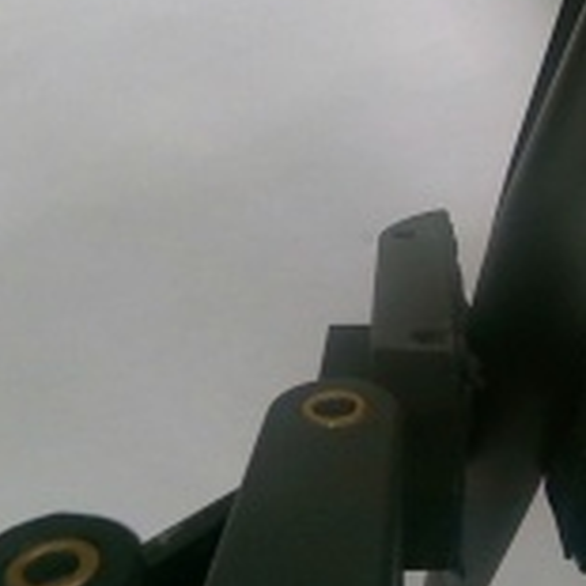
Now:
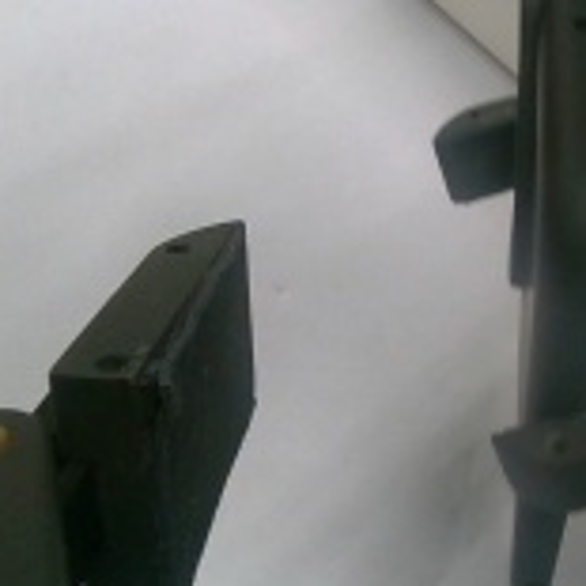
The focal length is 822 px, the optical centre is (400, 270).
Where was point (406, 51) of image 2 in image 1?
[532, 12]
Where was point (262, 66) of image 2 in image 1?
[386, 1]
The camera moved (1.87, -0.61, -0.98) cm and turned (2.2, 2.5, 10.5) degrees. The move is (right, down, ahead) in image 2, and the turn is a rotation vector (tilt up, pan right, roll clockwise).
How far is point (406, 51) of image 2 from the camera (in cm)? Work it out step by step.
Match in image 1: (532, 12)
Lens distortion: small
Corrected for the turn = (532, 12) rotated by (-2.2, -2.5, -10.5) degrees = (449, 31)
Parallax in x = 449 - 406 = 43 px
Pixels from centre = 449 - 400 = 49 px
Depth = (focal length · move right - pixels from centre · move ahead) / parallax = (822 · 1.87 - 49 · (-0.98)) / 43 = (1537.14 - (-48.02)) / 43 = 1585.16 / 43 = 36.9 cm
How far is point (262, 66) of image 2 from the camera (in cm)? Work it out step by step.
Match in image 1: (386, 1)
Lens distortion: small
Corrected for the turn = (386, 1) rotated by (-2.2, -2.5, -10.5) degrees = (305, 45)
Parallax in x = 305 - 262 = 43 px
Pixels from centre = 305 - 400 = -95 px
Depth = (focal length · move right - pixels from centre · move ahead) / parallax = (822 · 1.87 - (-95) · (-0.98)) / 43 = (1537.14 - 93.1) / 43 = 1444.04 / 43 = 33.6 cm
